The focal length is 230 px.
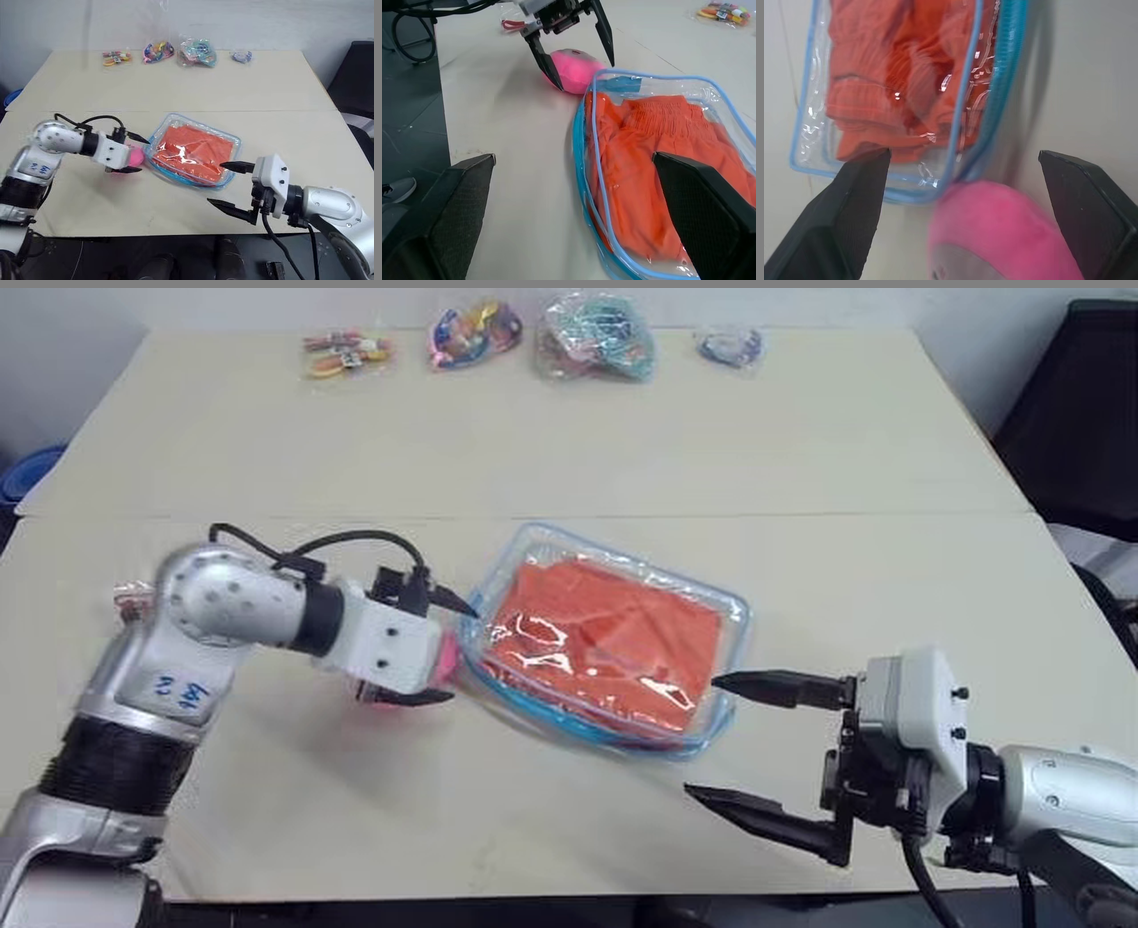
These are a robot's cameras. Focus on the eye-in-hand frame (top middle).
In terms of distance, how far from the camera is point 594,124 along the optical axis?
0.804ft

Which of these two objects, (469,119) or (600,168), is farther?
(469,119)

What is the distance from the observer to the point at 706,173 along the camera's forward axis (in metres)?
0.07

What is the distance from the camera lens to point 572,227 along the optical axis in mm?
197

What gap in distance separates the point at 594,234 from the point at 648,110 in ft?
0.52

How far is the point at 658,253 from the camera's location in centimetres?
17.2

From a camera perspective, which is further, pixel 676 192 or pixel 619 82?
pixel 619 82

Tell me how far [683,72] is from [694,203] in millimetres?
373

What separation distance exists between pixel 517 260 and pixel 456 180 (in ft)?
0.45

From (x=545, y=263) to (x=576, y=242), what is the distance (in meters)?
0.03

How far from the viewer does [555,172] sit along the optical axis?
23.8 centimetres

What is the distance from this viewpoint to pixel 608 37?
0.918 ft

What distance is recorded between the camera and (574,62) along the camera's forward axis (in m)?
0.30

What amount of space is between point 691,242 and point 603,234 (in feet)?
0.38

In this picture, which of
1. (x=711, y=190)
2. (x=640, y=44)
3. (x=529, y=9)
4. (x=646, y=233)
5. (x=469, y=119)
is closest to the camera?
(x=711, y=190)

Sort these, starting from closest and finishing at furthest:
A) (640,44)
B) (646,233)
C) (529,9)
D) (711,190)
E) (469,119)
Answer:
(711,190)
(646,233)
(529,9)
(469,119)
(640,44)

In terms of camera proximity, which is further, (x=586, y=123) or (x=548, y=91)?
(x=548, y=91)

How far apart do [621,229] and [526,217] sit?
0.08 m

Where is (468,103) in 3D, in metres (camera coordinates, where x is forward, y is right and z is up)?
(0.318, -0.133, 0.053)

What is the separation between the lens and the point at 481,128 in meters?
0.28

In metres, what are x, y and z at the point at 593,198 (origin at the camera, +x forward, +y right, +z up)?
(0.199, 0.025, -0.050)

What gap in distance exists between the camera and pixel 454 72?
1.222 ft

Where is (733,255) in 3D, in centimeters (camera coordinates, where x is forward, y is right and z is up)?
(5.7, 4.3, -2.9)
